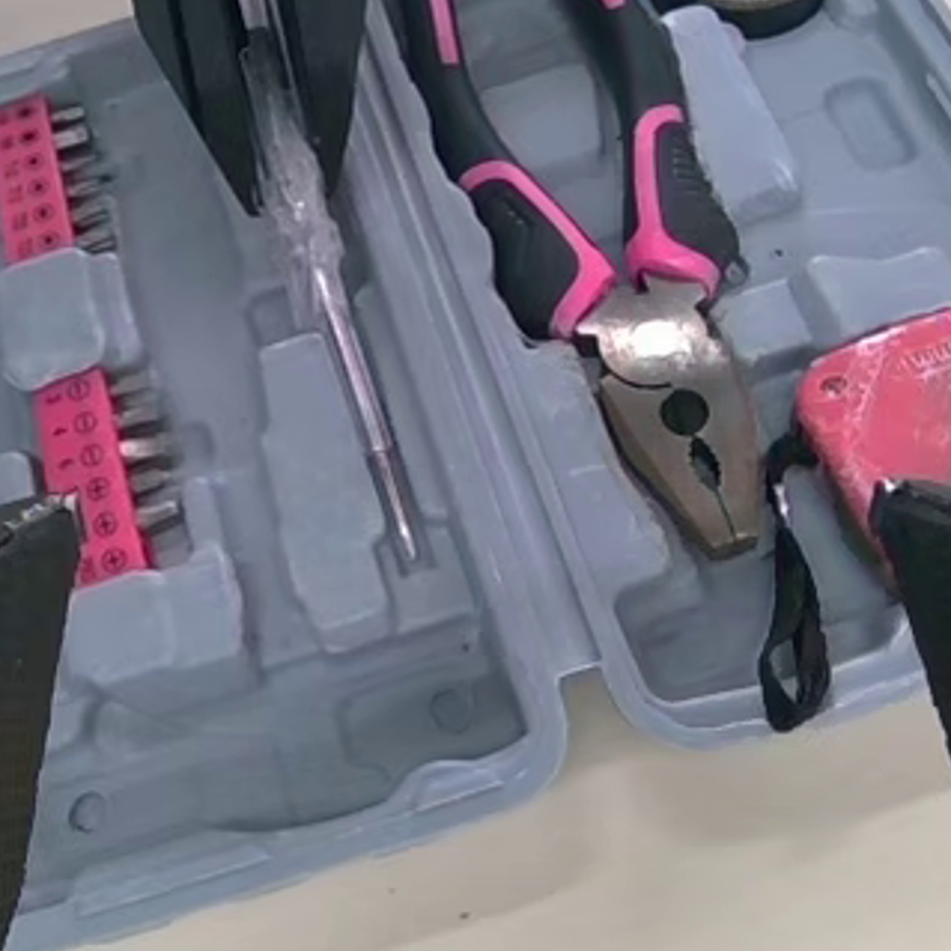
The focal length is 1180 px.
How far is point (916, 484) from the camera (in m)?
0.10
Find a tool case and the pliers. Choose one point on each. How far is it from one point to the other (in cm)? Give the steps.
Tool case: at (284, 705), depth ≈ 22.1 cm
Pliers: at (675, 397), depth ≈ 22.8 cm
Difference across the image ≈ 9.5 cm
Depth difference = 22.8 − 22.1 = 0.7 cm
Total distance = √(difference across the image² + depth difference²) = √(9.5² + 0.7²) = 9.5 cm
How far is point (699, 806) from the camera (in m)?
0.21
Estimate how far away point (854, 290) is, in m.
0.23
